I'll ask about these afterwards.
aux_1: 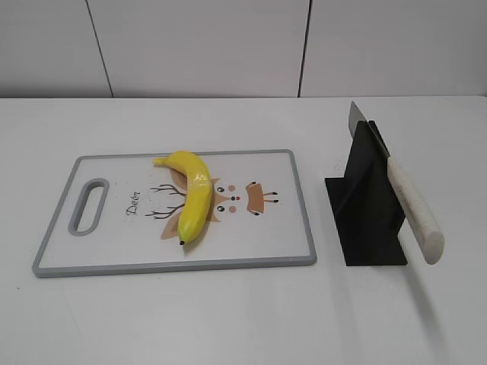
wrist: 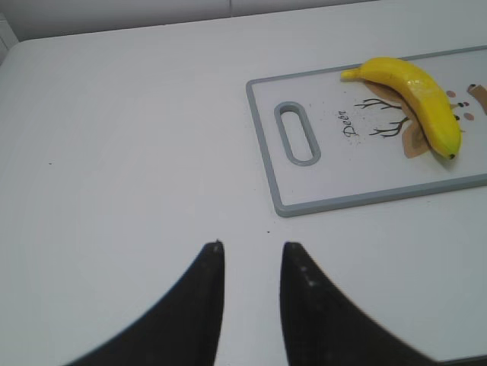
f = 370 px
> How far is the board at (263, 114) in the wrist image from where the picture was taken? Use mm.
~489 millimeters
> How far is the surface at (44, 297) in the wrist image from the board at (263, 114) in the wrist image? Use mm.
~317 millimeters
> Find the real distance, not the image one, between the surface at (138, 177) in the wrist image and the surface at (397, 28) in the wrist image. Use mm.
~461 millimeters
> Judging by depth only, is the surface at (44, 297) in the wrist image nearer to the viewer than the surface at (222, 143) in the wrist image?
yes
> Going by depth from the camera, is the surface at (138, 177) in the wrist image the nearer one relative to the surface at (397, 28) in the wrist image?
yes
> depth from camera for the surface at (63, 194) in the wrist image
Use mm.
~434 millimeters
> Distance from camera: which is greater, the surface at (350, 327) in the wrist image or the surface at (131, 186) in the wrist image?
the surface at (131, 186) in the wrist image
